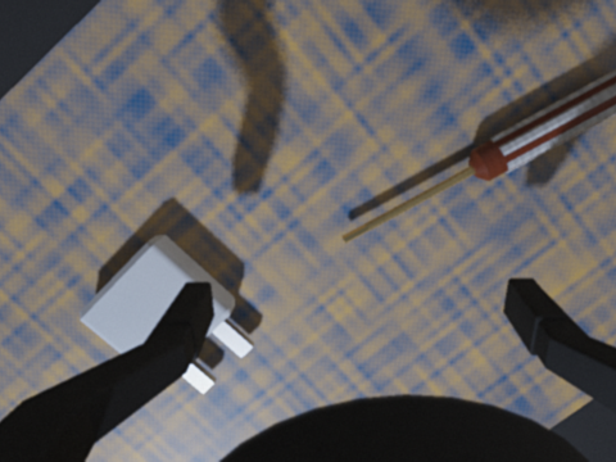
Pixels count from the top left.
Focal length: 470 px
Measured at the fingertips, my distance to the plug seen at [150, 297] is 0.08 m.
Measured at the fingertips, my distance to the screwdriver seen at [539, 134] is 0.08 m.
Measured at the fingertips, my distance to the point at [23, 140] is 0.13 m.
Measured at the fingertips, my distance to the point at [96, 19] is 0.13 m.
Measured at the fingertips, my distance to the point at [60, 308] is 0.12 m.
